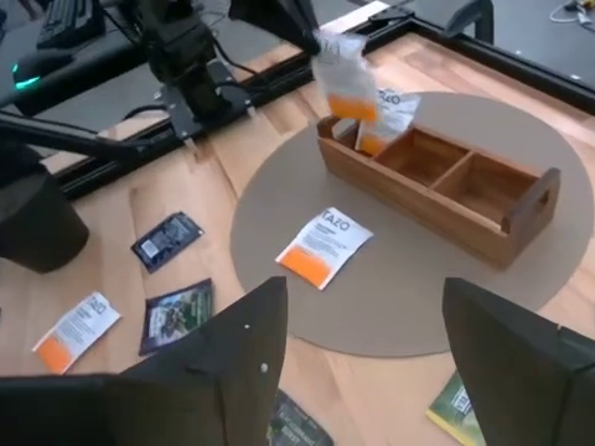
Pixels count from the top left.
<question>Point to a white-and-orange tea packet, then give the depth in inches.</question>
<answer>(346, 76), 12.7 inches</answer>
